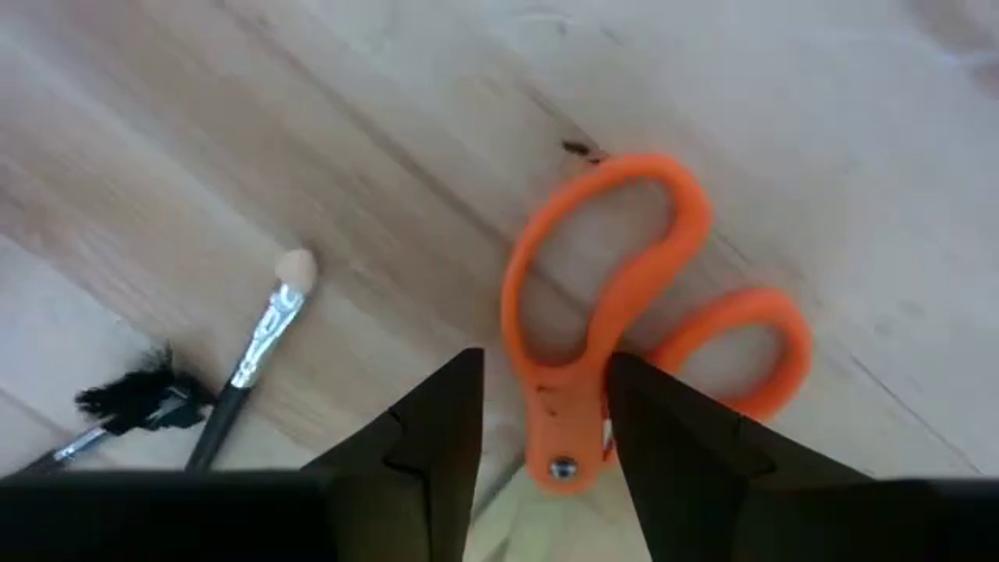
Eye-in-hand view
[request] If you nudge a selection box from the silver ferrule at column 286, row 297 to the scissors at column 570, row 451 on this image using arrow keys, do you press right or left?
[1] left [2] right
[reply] [2] right
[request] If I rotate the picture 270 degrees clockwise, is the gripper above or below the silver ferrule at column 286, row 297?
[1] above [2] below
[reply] [1] above
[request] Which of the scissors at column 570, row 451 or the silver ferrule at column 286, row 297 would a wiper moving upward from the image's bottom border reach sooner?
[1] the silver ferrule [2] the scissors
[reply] [2] the scissors
